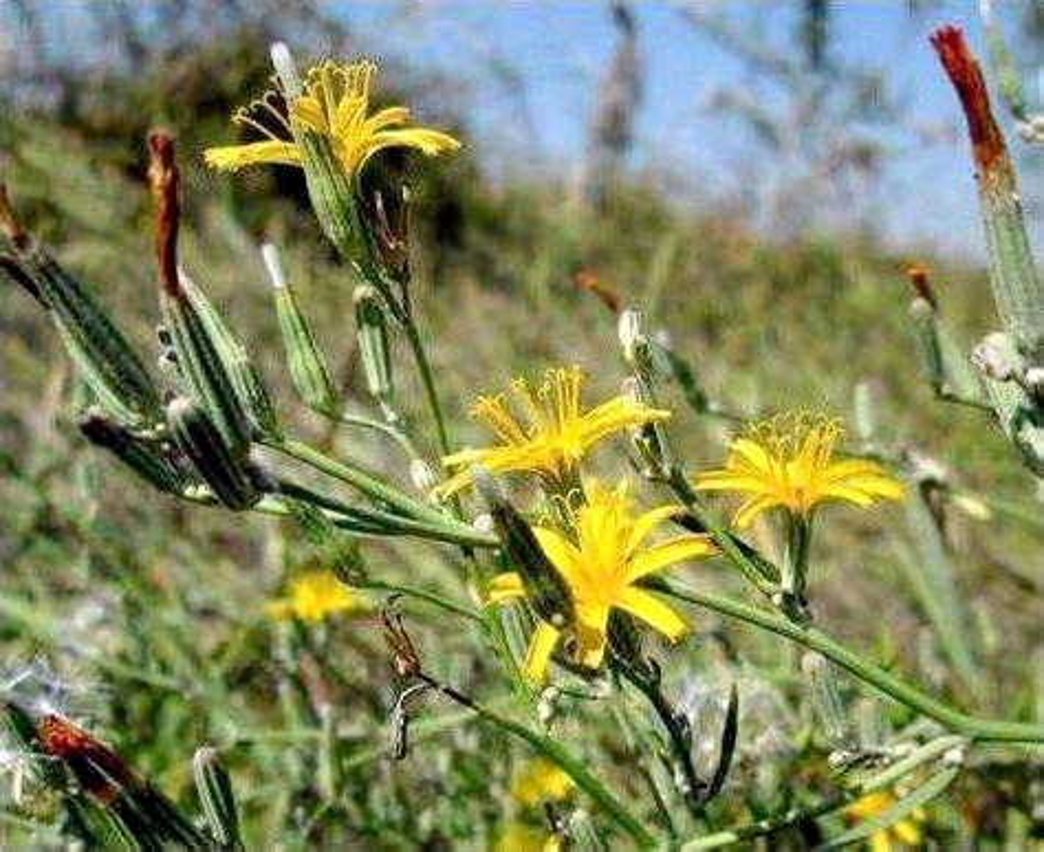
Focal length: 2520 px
the flower bud at pixel x=300, y=342 distance to camera: 0.184 metres.
the yellow petal at pixel x=252, y=155 distance from lens: 0.179 metres.
the surface at x=131, y=390 depth (from camera): 0.166 metres.
the surface at x=562, y=465 depth value: 0.176 metres.
farther target (the surface at x=73, y=309, the surface at x=954, y=390): The surface at x=954, y=390.
